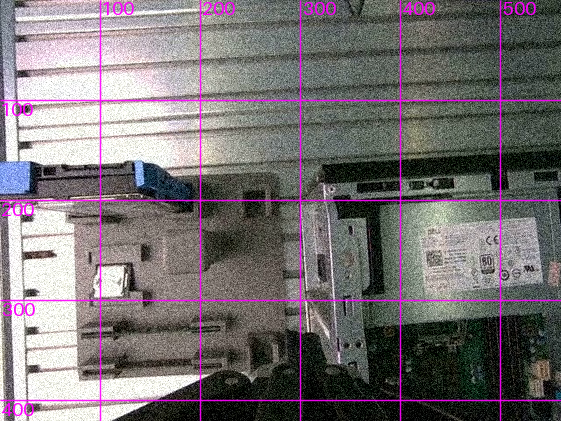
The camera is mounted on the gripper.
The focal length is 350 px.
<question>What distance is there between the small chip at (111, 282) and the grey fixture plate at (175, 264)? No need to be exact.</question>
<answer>166 mm or so.</answer>
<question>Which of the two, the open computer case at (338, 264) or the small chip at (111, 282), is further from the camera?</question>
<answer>The small chip lies farther out.</answer>
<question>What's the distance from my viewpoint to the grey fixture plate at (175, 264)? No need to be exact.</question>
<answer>It's roughly 227 mm from the lens.</answer>
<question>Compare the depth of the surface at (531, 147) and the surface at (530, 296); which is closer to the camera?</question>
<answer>The surface at (530, 296), by the look of it.</answer>
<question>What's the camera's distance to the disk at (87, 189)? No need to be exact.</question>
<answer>219 mm.</answer>
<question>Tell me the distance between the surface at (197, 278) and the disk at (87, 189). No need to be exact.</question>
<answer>171 mm or so.</answer>
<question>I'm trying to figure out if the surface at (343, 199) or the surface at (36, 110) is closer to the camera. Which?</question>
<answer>That's the surface at (343, 199).</answer>
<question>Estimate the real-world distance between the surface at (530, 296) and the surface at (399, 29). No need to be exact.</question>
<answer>Roughly 314 mm.</answer>
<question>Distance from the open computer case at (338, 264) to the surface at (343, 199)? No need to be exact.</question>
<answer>~39 mm</answer>
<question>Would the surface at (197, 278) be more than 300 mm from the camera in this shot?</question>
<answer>Yes</answer>
